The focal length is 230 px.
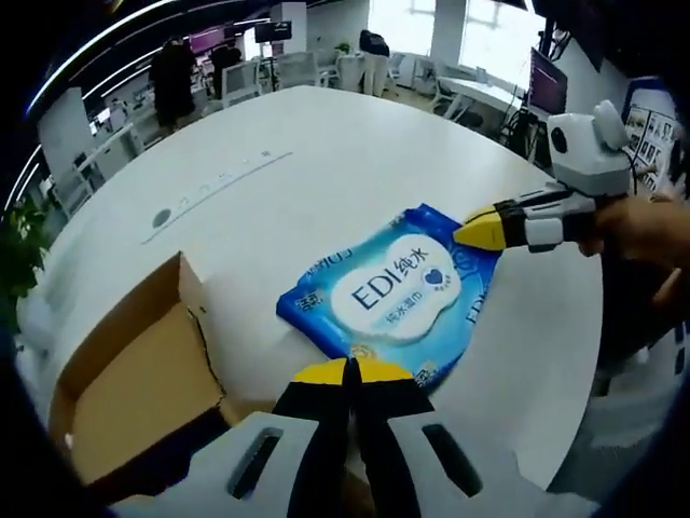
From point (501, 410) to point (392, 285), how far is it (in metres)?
0.151

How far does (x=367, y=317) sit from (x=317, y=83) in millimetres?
2927

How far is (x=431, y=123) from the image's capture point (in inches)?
18.80

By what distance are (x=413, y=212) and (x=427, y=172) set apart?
0.509ft

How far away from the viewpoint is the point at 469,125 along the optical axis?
1803mm

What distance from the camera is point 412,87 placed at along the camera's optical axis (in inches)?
142.94

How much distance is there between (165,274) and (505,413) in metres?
0.329

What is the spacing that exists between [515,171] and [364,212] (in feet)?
1.211

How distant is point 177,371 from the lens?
0.133 meters

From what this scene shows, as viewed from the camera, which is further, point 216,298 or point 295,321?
point 216,298

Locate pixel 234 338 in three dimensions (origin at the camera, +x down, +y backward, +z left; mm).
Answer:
(71, -170, 103)

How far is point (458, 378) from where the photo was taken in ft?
0.501

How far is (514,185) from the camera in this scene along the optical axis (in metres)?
0.331

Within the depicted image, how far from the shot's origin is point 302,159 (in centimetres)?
34.2

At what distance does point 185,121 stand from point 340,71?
8.242ft

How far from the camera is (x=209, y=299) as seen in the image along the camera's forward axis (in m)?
0.190

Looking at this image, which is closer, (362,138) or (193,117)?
(362,138)

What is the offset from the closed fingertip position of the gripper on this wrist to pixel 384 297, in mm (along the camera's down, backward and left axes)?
(-21, -37, -25)

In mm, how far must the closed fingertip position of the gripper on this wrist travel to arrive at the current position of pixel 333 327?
23

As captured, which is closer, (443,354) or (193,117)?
(443,354)

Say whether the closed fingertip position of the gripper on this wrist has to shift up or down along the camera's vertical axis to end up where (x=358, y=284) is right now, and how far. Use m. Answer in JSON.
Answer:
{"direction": "up", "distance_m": 0.030}

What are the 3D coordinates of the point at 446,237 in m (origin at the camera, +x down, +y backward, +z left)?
(-0.017, -0.197, -0.086)

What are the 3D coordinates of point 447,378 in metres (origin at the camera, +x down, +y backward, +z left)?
(0.098, -0.154, -0.076)

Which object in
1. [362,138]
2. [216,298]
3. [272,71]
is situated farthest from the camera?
[272,71]

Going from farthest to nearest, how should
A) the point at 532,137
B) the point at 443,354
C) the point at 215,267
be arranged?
the point at 532,137
the point at 215,267
the point at 443,354

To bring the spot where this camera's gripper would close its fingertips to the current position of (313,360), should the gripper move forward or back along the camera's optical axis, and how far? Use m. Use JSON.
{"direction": "forward", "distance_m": 0.039}

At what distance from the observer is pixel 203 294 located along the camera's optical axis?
19.2cm
